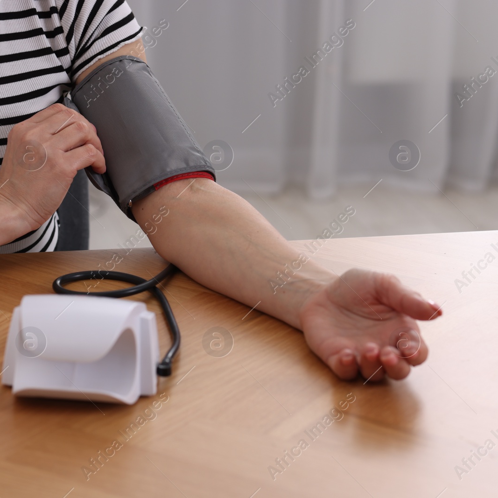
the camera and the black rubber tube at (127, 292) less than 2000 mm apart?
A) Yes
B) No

A)

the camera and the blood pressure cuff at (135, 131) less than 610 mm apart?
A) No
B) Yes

A)

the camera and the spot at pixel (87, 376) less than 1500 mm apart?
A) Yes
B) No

A)

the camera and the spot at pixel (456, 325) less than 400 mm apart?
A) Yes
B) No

B)

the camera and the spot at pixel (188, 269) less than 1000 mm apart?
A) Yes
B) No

A)

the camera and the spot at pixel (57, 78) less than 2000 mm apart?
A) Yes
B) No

A)

